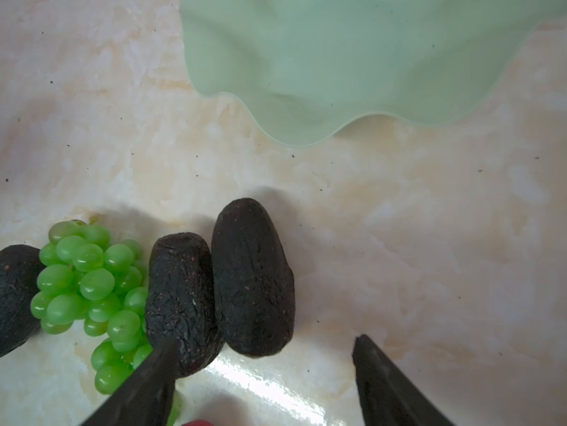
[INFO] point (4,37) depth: 12 in
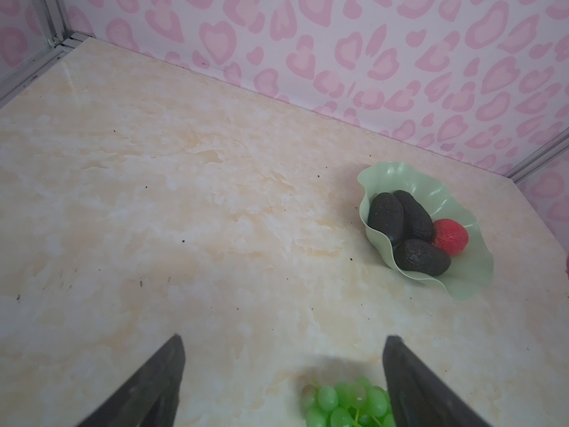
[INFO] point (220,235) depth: 12 in
